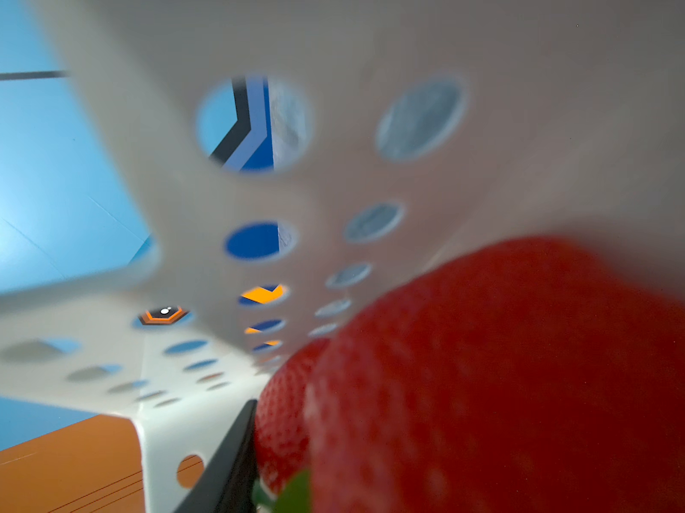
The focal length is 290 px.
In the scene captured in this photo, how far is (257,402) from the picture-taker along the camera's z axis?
3.50 inches

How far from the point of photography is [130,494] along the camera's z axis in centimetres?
49.0

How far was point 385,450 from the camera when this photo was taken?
5.7 cm

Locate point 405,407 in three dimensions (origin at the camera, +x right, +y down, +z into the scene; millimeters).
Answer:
(12, 28, 59)

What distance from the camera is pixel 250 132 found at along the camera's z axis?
20.1cm

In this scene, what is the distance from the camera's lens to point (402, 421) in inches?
2.28

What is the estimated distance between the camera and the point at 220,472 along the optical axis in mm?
65

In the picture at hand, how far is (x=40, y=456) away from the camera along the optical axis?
0.356 metres

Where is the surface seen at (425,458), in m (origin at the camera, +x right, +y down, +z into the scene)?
(0.015, 0.035, 0.056)

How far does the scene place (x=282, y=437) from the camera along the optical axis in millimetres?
76

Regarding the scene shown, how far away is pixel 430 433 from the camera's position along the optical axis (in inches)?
2.23
